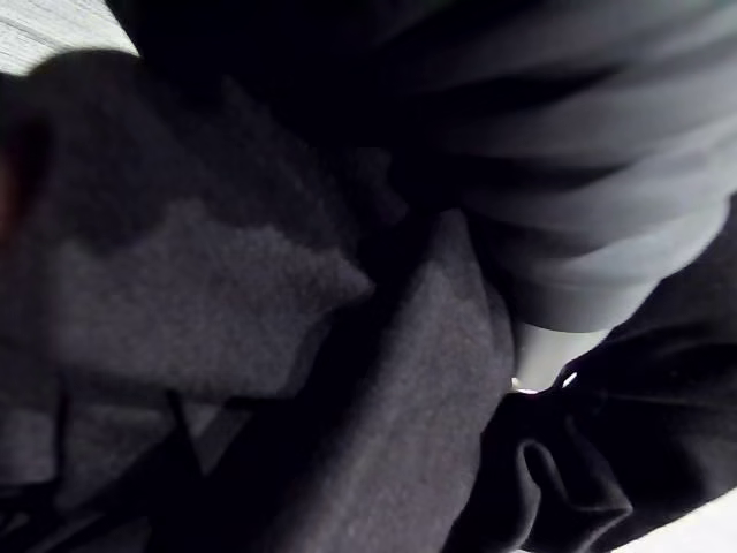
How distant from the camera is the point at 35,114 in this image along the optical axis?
0.226ft

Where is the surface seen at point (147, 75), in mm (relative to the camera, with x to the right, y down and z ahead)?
(-42, -39, 64)

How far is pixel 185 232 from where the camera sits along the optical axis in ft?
0.21

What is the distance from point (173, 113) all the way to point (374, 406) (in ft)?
0.22

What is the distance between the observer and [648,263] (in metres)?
0.08

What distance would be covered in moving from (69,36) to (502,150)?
2.561 ft

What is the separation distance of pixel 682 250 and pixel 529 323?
0.04 m

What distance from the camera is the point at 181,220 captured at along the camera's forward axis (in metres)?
0.07

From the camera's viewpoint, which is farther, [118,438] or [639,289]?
[639,289]

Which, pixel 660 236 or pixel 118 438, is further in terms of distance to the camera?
pixel 660 236

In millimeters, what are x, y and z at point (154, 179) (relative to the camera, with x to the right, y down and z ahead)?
(-41, -20, 64)

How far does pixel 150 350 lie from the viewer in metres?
0.06

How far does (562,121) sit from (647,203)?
0.092 feet

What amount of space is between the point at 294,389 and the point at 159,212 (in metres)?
0.04

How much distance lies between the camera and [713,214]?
0.08 meters

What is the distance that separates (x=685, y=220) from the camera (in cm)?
7.8

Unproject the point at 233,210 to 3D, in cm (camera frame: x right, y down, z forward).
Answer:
(-2.8, -1.5, 6.8)

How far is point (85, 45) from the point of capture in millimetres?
549

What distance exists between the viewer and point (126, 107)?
0.206 feet

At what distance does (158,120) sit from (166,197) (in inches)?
0.59
